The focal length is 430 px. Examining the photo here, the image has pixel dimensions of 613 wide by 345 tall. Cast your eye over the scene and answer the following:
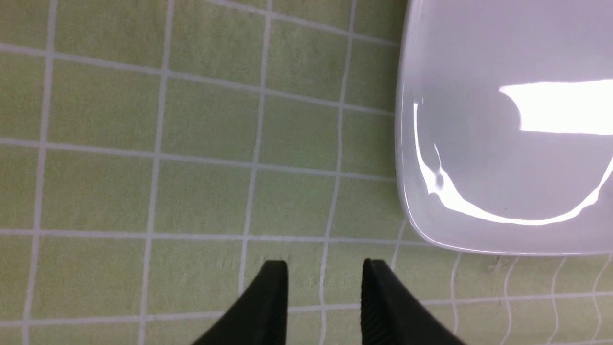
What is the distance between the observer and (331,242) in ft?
0.816

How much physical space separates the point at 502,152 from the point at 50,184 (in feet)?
0.847

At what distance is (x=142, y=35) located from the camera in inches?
7.98

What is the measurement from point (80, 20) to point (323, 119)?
0.412 ft

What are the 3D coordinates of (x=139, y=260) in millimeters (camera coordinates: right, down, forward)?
(-82, 40, 211)

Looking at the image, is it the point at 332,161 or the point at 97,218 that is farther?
the point at 332,161

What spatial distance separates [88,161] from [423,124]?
0.595ft

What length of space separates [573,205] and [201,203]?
0.860 ft

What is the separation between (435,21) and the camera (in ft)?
0.841

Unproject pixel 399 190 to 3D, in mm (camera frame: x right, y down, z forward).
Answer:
(50, 7, 237)

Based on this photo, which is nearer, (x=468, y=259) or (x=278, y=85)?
(x=278, y=85)

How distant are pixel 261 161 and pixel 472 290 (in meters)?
0.171

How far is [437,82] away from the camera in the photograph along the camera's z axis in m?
0.260

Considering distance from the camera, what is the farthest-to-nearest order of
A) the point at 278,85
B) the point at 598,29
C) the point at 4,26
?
the point at 598,29 > the point at 278,85 > the point at 4,26

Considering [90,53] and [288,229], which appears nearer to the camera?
[90,53]

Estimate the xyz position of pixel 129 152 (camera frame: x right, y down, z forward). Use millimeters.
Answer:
(-85, -12, 205)

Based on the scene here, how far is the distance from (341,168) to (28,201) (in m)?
0.153

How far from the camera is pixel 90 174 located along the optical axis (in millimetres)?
200

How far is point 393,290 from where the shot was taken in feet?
0.316

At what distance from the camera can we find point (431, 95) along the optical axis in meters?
0.259

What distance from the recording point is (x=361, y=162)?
0.826ft

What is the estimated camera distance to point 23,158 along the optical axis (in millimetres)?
189

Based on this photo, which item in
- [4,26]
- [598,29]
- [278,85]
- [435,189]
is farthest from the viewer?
[598,29]
